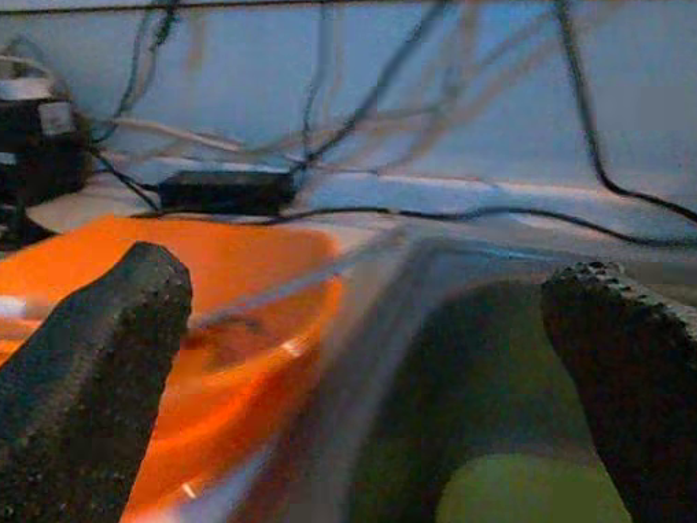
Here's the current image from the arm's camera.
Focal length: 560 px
**Range to the surface at <183, 299>?
[a] 6.4 cm
[b] 9.2 cm**
[b] 9.2 cm

**does the camera sit more than 23 cm from the surface at <176, 105>
[a] Yes
[b] No**
[a] Yes

**The surface at <104, 121> nearer to the lens than the surface at <468, 297>?
[a] Yes
[b] No**
[b] No

**How much is the distance from the surface at <686, 227> to the surface at <104, 121>?
[a] 58.4 cm
[b] 100.6 cm
[c] 33.9 cm**
[a] 58.4 cm

**In this picture, how far from the camera is the surface at <335, 11>?
[a] 89.7 cm
[b] 46.8 cm**
[b] 46.8 cm

